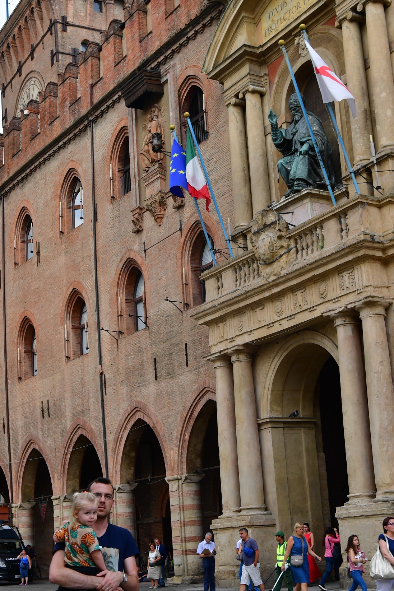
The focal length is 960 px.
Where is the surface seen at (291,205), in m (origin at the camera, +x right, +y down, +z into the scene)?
(1.87, -1.76, 18.93)

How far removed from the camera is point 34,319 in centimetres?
3138

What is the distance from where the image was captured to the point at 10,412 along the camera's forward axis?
32466mm

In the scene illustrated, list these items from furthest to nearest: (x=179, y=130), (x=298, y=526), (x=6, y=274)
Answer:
1. (x=6, y=274)
2. (x=179, y=130)
3. (x=298, y=526)

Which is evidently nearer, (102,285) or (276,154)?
(276,154)

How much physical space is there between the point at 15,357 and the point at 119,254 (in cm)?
773

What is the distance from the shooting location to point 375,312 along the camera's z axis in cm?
1607

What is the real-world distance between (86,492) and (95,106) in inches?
965

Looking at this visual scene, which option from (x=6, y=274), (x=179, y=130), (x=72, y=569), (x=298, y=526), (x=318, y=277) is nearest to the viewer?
(x=72, y=569)

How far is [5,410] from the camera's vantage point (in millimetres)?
32871

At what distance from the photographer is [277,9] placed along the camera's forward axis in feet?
67.9

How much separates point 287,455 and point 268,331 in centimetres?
261

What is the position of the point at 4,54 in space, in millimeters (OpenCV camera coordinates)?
(-8797, -11001, 43939)

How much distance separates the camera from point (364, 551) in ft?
50.3

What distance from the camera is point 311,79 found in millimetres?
20713

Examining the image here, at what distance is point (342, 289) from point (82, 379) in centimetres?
1313

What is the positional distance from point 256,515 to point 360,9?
980 cm

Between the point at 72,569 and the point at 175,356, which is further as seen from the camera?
the point at 175,356

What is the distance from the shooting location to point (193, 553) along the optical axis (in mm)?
22553

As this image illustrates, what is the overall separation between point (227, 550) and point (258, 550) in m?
2.10

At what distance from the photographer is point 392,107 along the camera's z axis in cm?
1725

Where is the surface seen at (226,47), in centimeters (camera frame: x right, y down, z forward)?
(67, -557, 2167)

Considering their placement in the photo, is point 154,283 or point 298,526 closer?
point 298,526
